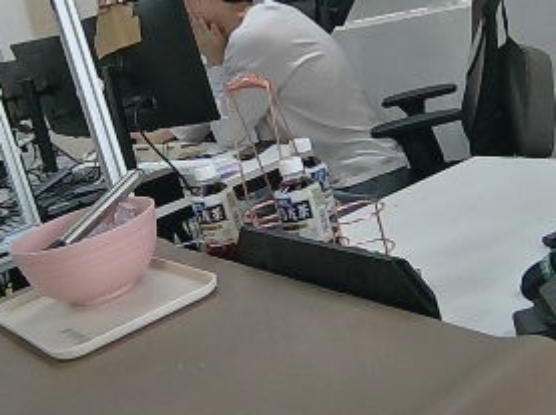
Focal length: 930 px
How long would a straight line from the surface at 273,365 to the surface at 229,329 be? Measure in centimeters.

around 12.7 cm

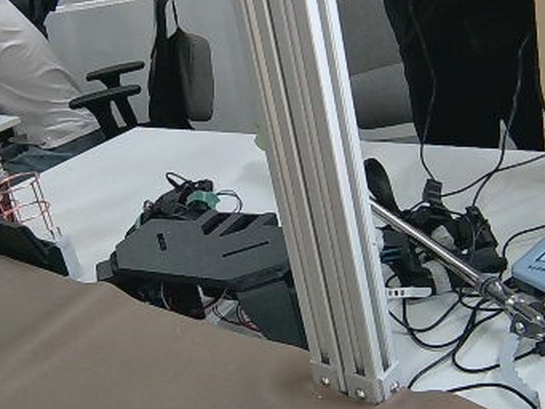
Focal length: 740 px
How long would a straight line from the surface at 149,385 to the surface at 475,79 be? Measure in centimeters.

around 103.4 cm

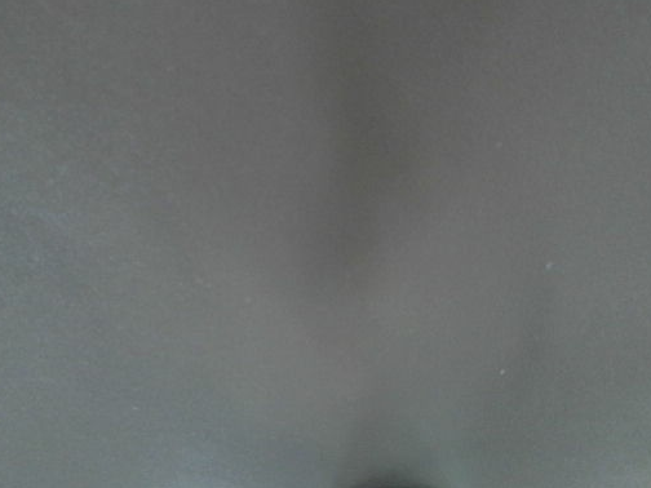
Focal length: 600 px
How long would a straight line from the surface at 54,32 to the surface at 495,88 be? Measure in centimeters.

around 8.1 cm

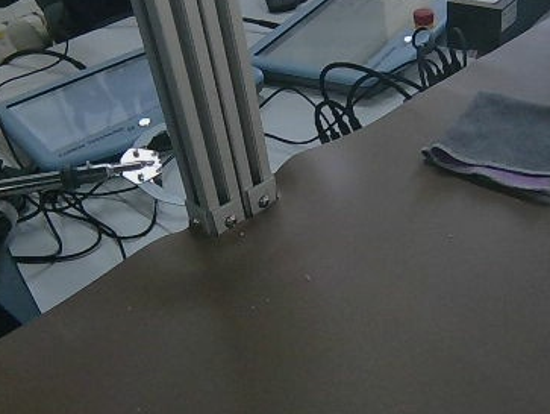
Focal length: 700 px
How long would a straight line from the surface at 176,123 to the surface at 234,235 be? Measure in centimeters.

around 9.7 cm

